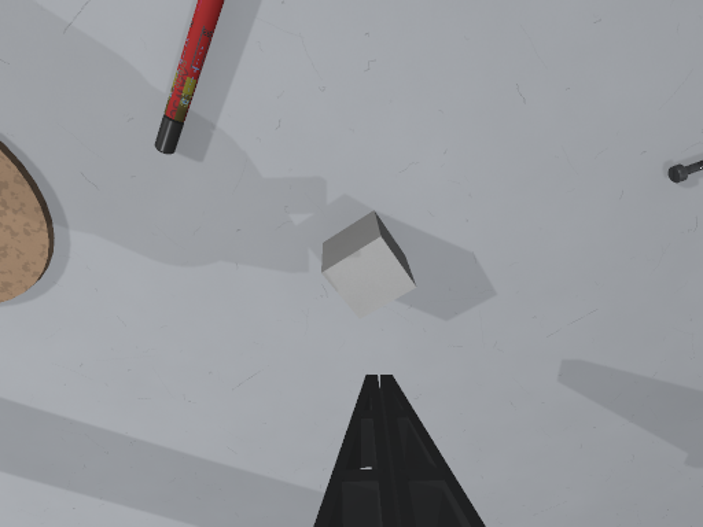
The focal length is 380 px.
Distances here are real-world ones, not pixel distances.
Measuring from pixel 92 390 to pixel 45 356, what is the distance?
0.031 meters

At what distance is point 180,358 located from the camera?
0.697ft

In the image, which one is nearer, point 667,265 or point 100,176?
point 100,176

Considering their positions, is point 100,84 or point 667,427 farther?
point 667,427

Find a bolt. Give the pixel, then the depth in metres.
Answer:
[683, 170], 0.165 metres

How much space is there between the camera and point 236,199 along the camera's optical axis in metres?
0.170

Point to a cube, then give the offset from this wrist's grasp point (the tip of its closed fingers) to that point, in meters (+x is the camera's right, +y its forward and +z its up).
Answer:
(365,265), offset (-0.004, 0.020, 0.044)

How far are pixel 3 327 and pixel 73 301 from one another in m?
0.043

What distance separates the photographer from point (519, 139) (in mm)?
163

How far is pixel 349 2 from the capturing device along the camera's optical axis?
13.7 centimetres

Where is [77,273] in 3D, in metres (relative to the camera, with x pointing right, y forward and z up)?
(-0.131, 0.185, -0.005)

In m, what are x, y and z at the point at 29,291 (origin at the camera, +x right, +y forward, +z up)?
(-0.158, 0.188, -0.014)

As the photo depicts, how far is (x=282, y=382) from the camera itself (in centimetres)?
22.4

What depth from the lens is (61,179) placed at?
0.163m

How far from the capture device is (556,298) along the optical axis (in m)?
0.203

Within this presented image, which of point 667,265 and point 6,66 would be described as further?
point 667,265

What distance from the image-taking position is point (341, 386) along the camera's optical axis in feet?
0.746

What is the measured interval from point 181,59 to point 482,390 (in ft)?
0.744

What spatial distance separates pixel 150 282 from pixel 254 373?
76 millimetres
